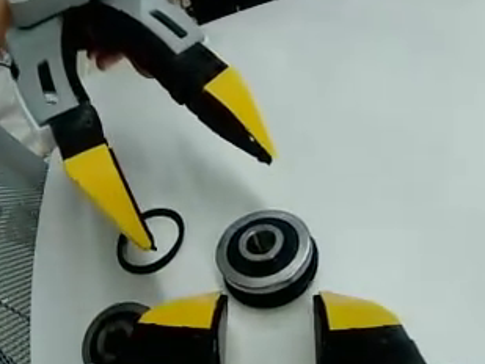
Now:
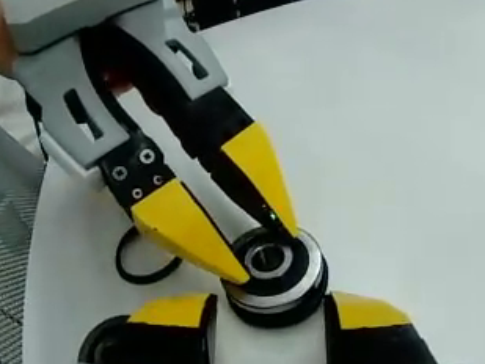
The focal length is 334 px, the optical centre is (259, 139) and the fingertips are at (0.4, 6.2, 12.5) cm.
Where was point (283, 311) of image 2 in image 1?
[274, 291]
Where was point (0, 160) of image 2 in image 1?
[4, 161]
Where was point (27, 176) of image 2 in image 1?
[30, 175]
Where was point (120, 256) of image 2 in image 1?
[121, 247]
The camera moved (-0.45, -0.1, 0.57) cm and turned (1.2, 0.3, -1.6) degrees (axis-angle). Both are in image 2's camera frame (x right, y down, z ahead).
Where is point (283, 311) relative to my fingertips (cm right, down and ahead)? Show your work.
Match in image 1: (274, 291)
Lens distortion: too large to triangulate
Depth by eye ≈ 11.2 cm
Right of the camera ≈ 0.9 cm
Down from the camera ≈ 6.4 cm
From the fingertips = (right, down, depth) - fingertips = (0.9, 6.4, 11.2) - (0.4, 6.2, 12.5) = (0.5, 0.2, -1.3) cm
Would the fingertips close on that exact spot? yes
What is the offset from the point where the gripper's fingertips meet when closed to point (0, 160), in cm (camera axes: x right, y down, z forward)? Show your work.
Match in image 1: (4, 161)
Lens distortion: too large to triangulate
Depth by eye ≈ 23.6 cm
Right of the camera ≈ -23.5 cm
Down from the camera ≈ 2.0 cm
From the fingertips = (right, down, depth) - fingertips = (-23.5, 2.0, 23.6) - (0.4, 6.2, 12.5) = (-23.9, -4.2, 11.1) cm
Would the fingertips close on that exact spot? no
